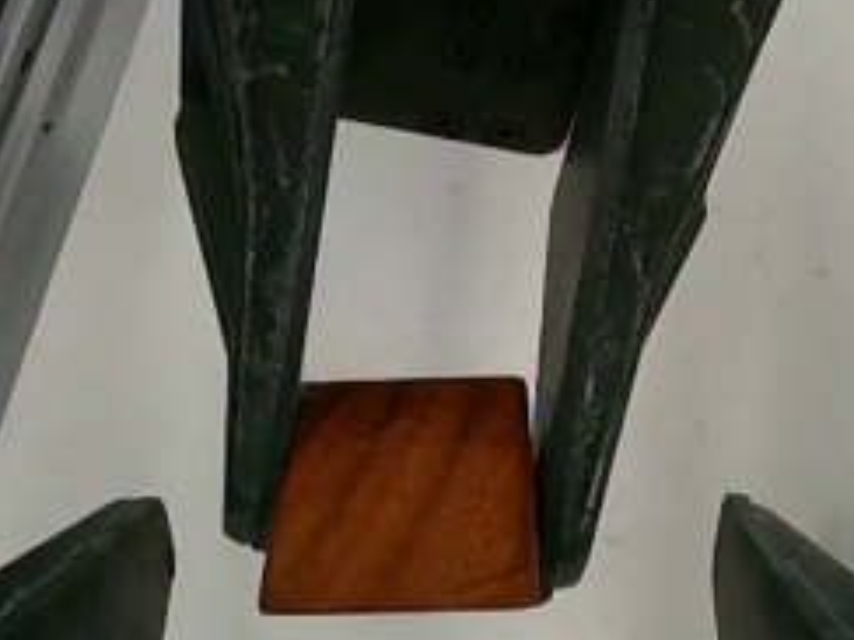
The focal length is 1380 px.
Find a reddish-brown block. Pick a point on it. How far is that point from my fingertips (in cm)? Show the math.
Where the fingertips would meet: at (440, 537), depth ≈ 14.9 cm
Reddish-brown block: at (400, 498), depth ≈ 15.8 cm
Forward = object depth − fingertip depth = 15.8 − 14.9 = 0.9 cm
Right of the fingertips ≈ -0.5 cm
Down from the fingertips ≈ -0.3 cm
Distance = √(forward² + right² + down²) = √(0.9² + (-0.5)² + (-0.3)²) = 1.1 cm
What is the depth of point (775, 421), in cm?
45.5
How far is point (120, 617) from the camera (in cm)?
13.1
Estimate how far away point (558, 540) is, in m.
0.166
